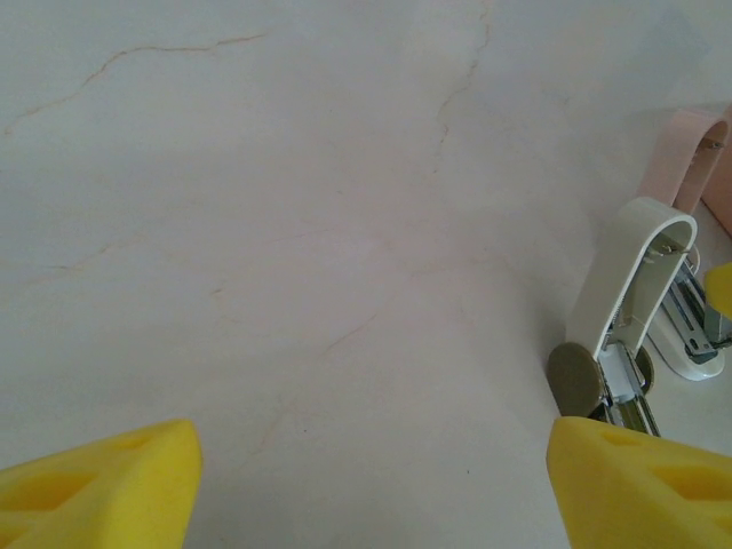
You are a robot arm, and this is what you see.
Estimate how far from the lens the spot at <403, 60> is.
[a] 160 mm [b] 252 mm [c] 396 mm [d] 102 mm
[b] 252 mm
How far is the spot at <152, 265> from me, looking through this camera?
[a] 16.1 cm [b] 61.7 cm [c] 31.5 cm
[a] 16.1 cm
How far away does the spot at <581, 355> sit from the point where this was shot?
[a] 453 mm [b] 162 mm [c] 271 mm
[b] 162 mm
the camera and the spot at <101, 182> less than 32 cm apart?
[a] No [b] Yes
[b] Yes
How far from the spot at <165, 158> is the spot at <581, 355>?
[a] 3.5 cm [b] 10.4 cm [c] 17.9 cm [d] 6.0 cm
[c] 17.9 cm
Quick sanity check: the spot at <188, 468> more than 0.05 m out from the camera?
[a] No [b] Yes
[b] Yes
